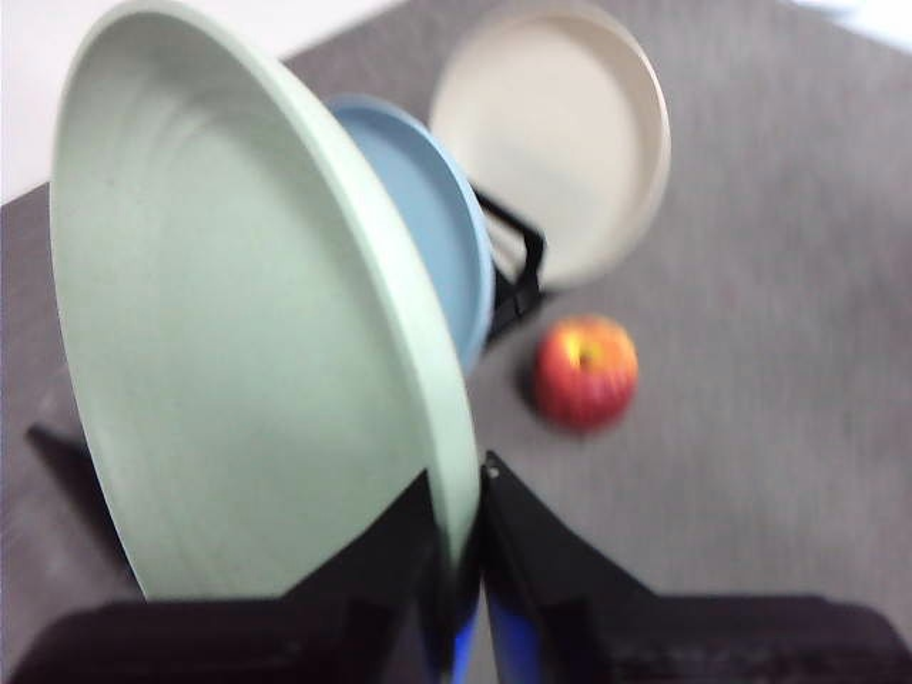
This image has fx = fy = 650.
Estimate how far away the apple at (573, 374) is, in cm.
41.9
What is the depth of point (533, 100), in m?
0.50
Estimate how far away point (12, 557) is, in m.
0.42
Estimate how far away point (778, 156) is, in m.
0.62
